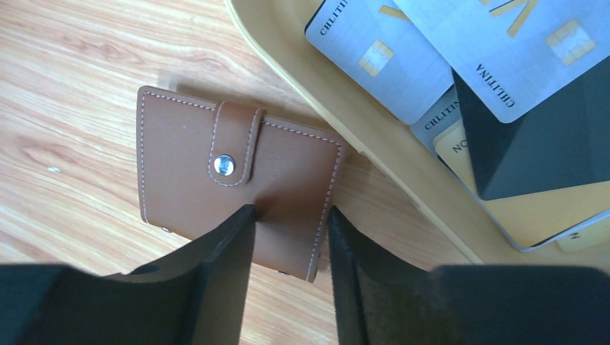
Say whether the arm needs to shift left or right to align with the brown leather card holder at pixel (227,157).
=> Left, I think.
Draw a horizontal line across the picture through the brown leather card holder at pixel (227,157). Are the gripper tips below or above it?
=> The gripper tips appear below the brown leather card holder at pixel (227,157) in the picture.
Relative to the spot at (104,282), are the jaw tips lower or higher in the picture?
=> In the picture, the jaw tips appear higher than the spot at (104,282).
